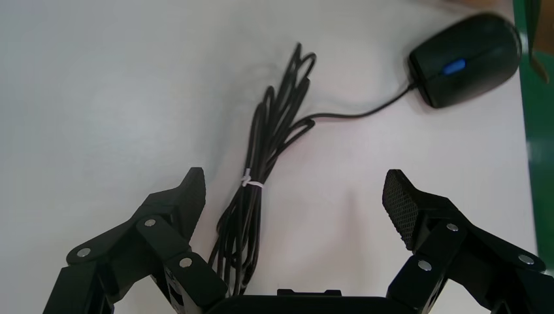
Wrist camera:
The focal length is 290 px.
**Question:** The surface at x=430, y=20 closer than 40 centimetres to the lens? Reply YES or NO.
**Answer:** YES

**Question:** The surface at x=407, y=102 closer than 40 centimetres to the lens? Reply YES or NO.
**Answer:** YES

**Question:** The surface at x=388, y=101 closer than 30 centimetres to the lens? Reply YES or NO.
**Answer:** YES

**Question:** The surface at x=436, y=12 closer than 50 centimetres to the lens? Reply YES or NO.
**Answer:** YES

